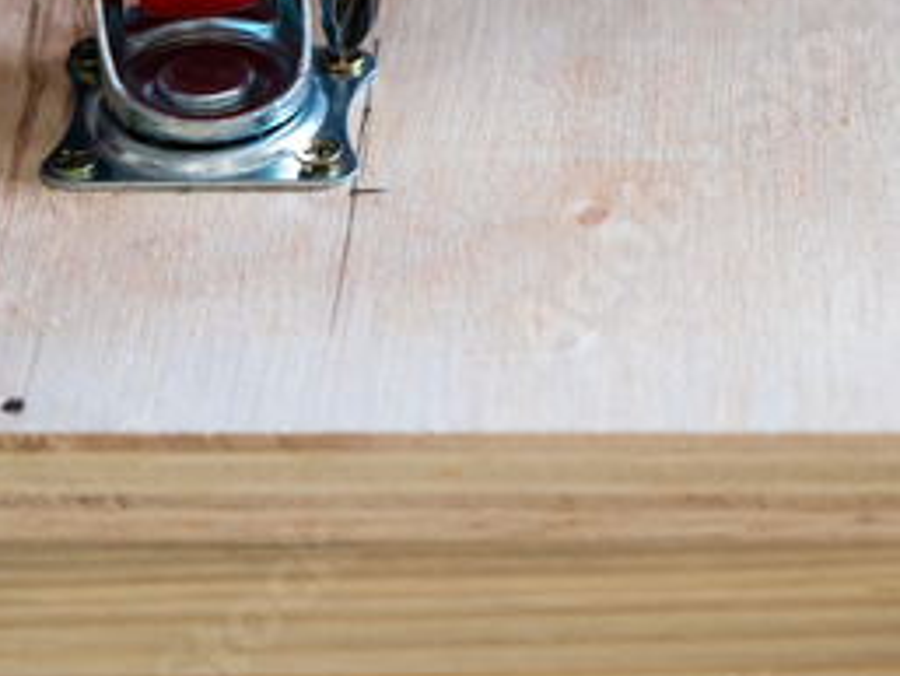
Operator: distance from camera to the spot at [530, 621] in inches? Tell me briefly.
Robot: 16.7 inches from the camera.
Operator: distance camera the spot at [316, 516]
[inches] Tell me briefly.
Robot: Maybe 16.2 inches.
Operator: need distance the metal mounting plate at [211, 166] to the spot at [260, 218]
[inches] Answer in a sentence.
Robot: The distance is about 0.5 inches.
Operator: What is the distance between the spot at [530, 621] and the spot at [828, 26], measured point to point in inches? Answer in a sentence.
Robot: That's roughly 4.6 inches.
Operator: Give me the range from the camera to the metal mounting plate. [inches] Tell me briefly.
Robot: 18.1 inches.
